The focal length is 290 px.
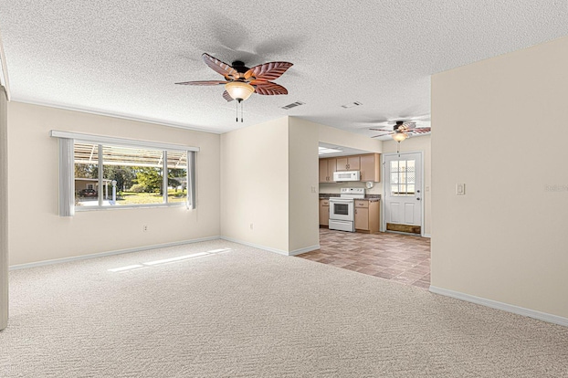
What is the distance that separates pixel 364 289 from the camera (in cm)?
343

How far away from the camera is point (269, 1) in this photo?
77.5 inches

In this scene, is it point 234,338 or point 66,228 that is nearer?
point 234,338

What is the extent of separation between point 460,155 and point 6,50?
4.55 m

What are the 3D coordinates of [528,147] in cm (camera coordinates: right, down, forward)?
(226, -38, 267)

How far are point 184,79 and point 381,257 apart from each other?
13.5 ft

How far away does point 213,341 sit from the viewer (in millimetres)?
2308

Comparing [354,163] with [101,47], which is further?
[354,163]

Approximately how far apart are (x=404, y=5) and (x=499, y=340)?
263 cm

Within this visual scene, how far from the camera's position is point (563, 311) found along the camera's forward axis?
2.49m

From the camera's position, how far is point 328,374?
6.17ft

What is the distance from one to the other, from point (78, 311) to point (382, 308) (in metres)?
3.02

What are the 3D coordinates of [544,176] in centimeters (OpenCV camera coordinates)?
(234, -11, 258)

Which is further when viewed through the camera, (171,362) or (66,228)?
(66,228)

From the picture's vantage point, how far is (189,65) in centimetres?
300

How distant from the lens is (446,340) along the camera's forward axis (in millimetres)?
2281

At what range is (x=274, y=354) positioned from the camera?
2.12m

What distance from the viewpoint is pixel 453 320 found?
8.61ft

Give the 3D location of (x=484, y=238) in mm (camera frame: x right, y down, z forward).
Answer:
(2041, 507, 2935)

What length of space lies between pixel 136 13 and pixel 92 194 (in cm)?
399

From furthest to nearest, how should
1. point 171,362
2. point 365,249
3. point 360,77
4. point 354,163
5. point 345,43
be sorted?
point 354,163, point 365,249, point 360,77, point 345,43, point 171,362

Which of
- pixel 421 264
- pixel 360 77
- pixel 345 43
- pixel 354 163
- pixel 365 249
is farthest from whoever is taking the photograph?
pixel 354 163

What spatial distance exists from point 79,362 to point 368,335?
2.15m
